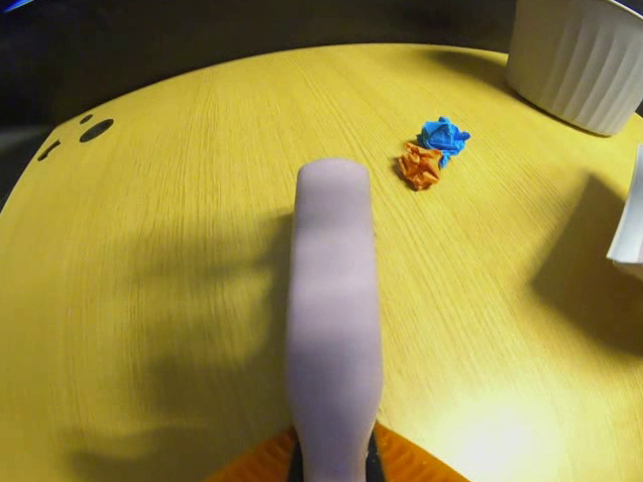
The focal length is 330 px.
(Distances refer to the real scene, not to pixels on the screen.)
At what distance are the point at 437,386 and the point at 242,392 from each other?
100 mm

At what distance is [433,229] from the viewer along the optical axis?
0.650 feet

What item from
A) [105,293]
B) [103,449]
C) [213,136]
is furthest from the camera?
[213,136]

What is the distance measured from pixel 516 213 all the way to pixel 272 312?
0.608 ft

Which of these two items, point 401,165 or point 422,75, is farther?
point 422,75

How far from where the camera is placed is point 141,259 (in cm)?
19.6

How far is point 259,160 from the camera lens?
0.803ft

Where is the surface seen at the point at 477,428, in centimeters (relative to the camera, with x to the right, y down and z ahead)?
(8.0, 10.5, 12.3)

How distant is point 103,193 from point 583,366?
1.308 feet

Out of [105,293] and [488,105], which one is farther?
[488,105]

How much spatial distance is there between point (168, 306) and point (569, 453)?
0.860ft

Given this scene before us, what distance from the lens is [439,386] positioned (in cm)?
13.9

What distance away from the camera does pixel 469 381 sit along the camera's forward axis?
13.9 centimetres

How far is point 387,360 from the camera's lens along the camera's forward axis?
15.0 cm

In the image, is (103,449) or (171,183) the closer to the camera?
(103,449)

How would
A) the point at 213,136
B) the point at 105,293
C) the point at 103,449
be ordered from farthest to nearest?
the point at 213,136, the point at 105,293, the point at 103,449

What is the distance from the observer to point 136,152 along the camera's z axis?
275 mm

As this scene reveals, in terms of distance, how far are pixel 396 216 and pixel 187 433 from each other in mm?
192

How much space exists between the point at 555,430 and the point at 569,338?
0.214ft

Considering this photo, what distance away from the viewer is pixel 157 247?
201 mm

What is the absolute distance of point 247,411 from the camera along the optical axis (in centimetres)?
13.6

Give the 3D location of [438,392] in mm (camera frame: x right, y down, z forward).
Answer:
(59, 85, 137)

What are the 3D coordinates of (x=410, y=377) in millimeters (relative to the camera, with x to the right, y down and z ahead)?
(45, 77, 144)
